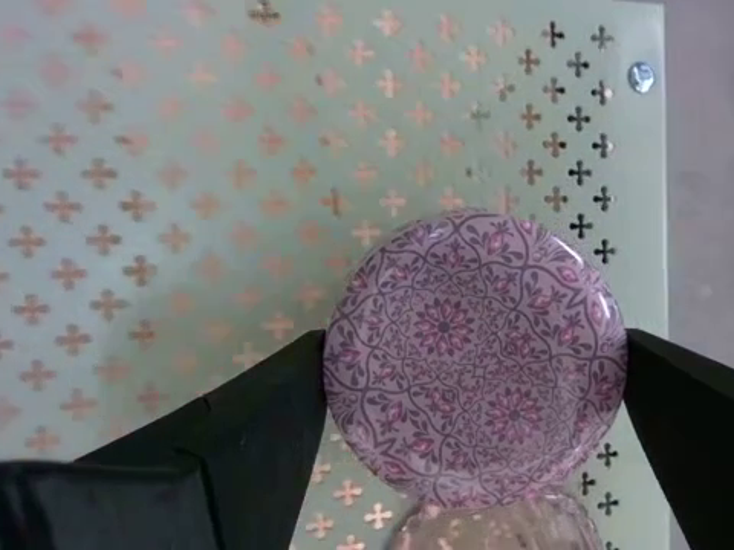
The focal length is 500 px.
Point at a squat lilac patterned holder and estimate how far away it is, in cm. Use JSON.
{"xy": [476, 344], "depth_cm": 9.8}
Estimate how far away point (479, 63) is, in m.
0.144
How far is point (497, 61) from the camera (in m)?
0.145
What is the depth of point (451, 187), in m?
0.143
